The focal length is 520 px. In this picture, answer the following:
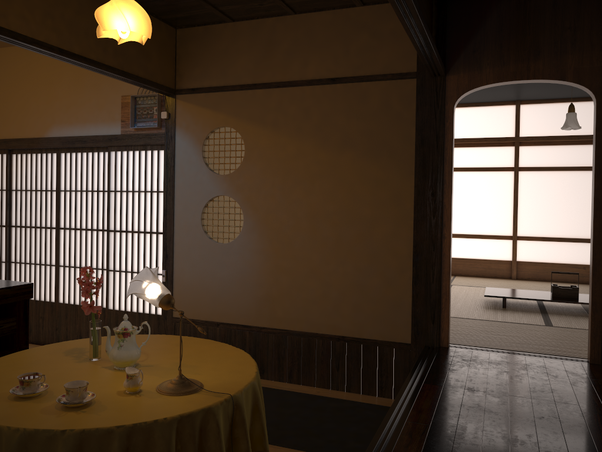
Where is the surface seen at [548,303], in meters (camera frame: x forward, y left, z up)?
(5.68, -2.70, -1.01)

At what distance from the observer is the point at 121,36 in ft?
7.94

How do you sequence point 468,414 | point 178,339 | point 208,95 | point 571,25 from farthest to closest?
point 208,95, point 571,25, point 178,339, point 468,414

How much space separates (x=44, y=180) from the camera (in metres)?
7.52

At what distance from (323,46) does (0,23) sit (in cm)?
226

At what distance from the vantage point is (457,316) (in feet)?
16.3

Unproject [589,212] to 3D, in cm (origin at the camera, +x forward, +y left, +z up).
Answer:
(1105, -611, -4)

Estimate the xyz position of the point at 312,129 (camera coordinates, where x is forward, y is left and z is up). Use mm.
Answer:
(4224, -93, 662)

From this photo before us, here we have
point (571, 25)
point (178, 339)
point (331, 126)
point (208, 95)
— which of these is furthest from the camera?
point (208, 95)

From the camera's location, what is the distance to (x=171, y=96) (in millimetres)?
4703

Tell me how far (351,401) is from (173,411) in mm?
2264

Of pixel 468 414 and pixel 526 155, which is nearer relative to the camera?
pixel 468 414

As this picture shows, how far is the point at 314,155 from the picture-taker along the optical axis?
422 cm

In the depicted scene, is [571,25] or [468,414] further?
[571,25]

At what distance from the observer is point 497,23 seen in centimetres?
372

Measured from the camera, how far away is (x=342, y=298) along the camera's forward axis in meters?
4.14

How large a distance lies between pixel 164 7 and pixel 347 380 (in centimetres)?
332

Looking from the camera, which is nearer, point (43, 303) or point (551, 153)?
point (43, 303)

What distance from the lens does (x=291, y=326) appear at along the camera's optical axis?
4.30 m

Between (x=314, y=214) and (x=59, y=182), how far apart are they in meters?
2.77

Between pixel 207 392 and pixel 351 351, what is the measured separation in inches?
84.1

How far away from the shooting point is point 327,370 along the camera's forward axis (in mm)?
4182

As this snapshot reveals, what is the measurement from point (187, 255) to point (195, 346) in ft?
6.27
